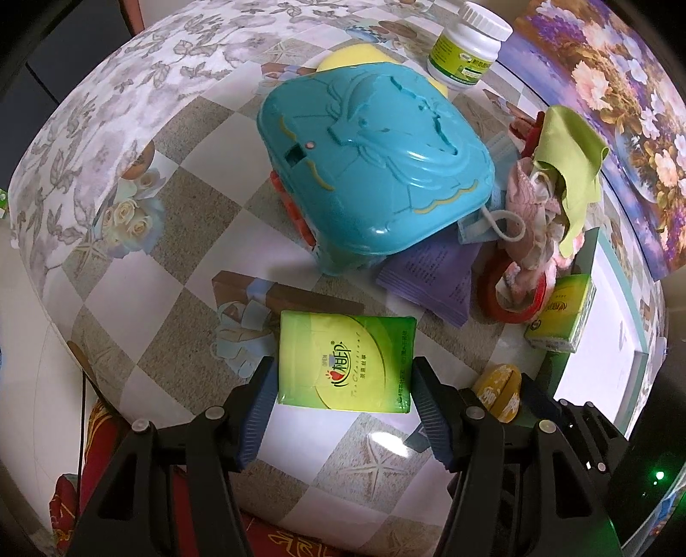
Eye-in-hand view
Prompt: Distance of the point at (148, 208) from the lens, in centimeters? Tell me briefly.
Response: Relative to the camera, the point at (148, 208) sits at a depth of 14.2 cm.

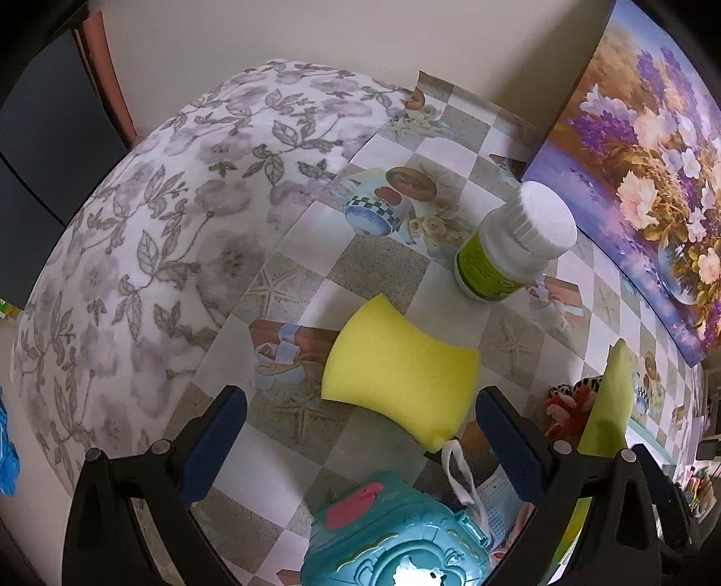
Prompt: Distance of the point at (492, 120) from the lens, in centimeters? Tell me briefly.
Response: Relative to the camera, the point at (492, 120) sits at a depth of 27.3 cm.

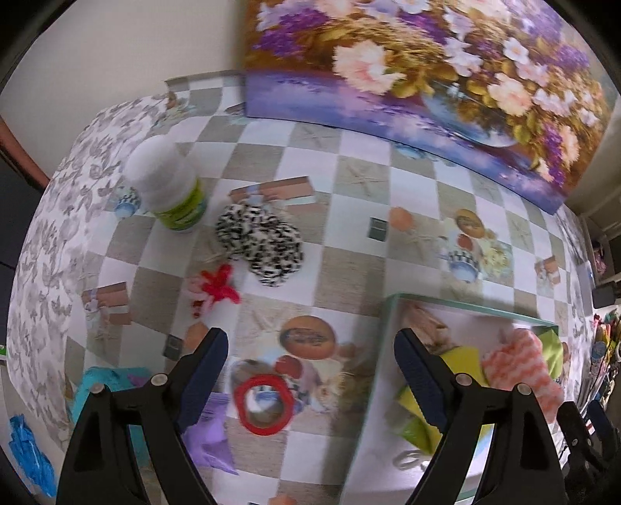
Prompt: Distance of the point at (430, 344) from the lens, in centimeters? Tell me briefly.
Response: Relative to the camera, the point at (430, 344) sits at a depth of 18.6 cm.

